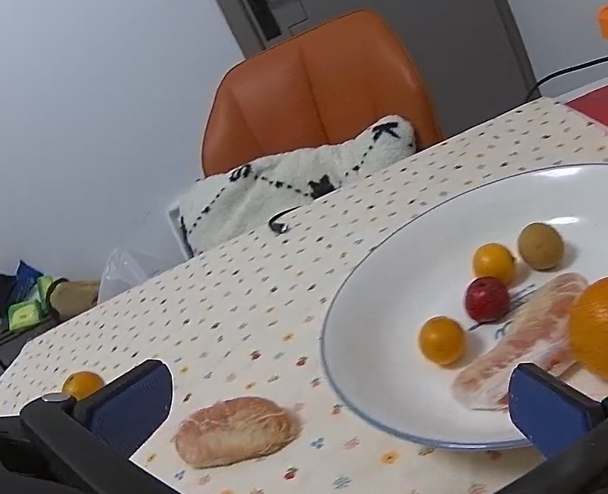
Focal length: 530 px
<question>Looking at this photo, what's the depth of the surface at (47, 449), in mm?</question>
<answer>73</answer>
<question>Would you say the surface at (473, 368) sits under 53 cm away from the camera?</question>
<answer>Yes.</answer>
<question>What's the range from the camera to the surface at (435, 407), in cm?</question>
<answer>21.9</answer>
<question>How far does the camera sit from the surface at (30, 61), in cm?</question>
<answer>153.7</answer>
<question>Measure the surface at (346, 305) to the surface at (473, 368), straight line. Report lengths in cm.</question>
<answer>8.2</answer>
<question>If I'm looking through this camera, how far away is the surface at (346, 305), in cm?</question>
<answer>27.5</answer>
